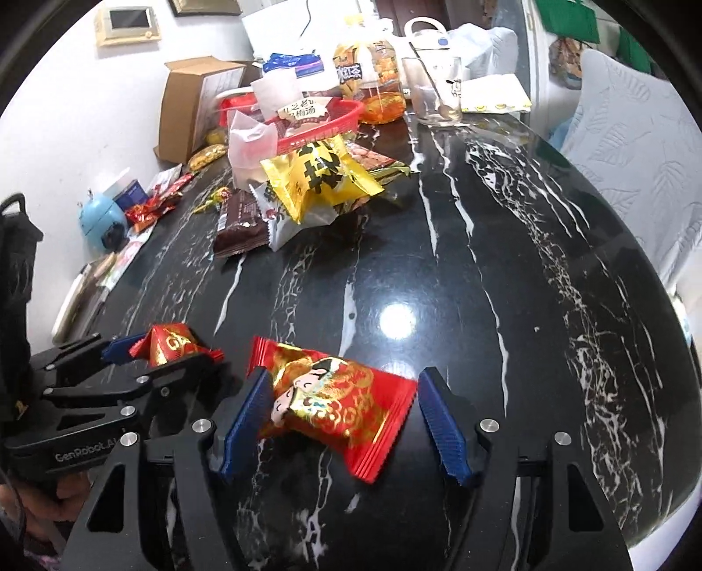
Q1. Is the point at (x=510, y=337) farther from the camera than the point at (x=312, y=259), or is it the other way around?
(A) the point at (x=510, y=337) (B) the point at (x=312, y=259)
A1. (B)

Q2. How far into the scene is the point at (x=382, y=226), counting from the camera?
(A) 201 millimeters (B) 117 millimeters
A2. (A)

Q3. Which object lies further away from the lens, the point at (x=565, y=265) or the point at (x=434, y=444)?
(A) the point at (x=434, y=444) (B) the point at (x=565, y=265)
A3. (B)

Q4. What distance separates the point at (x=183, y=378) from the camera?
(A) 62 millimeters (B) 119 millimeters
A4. (B)

